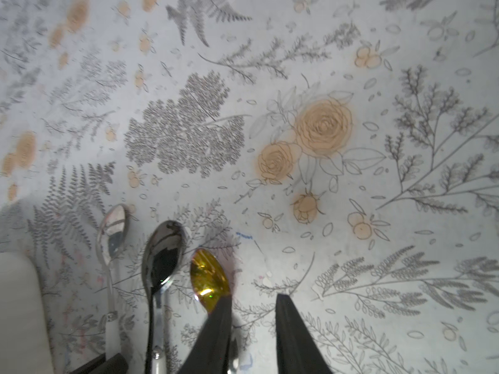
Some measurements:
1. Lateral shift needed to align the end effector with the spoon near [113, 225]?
Measured left/right from the fingertips, the spoon near [113, 225] sits 13.7 centimeters to the left.
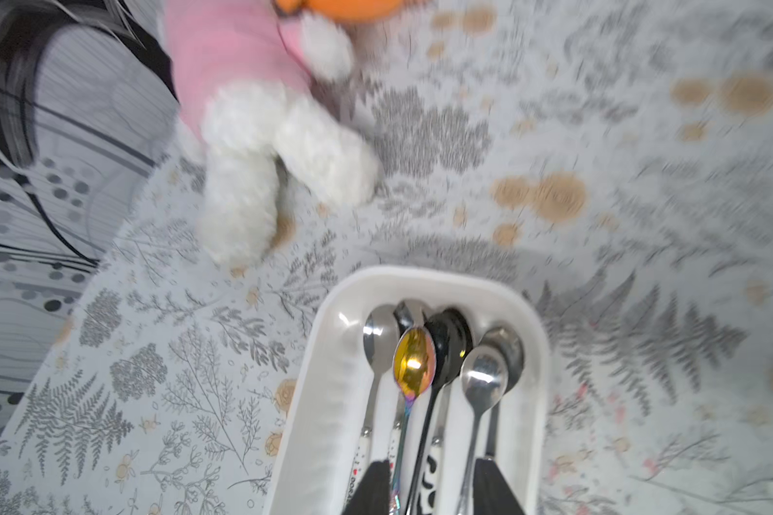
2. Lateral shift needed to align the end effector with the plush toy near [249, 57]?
Measured left/right from the fingertips, the plush toy near [249, 57] sits 16.6 centimeters to the left.
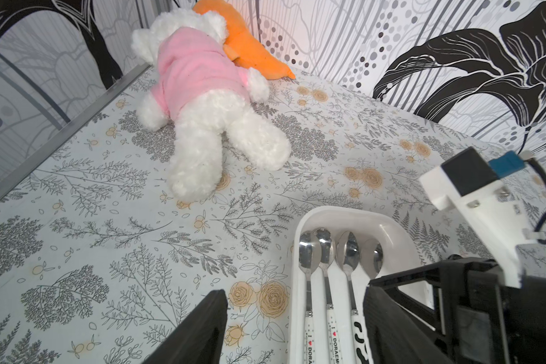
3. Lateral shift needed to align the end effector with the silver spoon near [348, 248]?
Measured left/right from the fingertips, the silver spoon near [348, 248] sits 7.7 centimeters to the right.
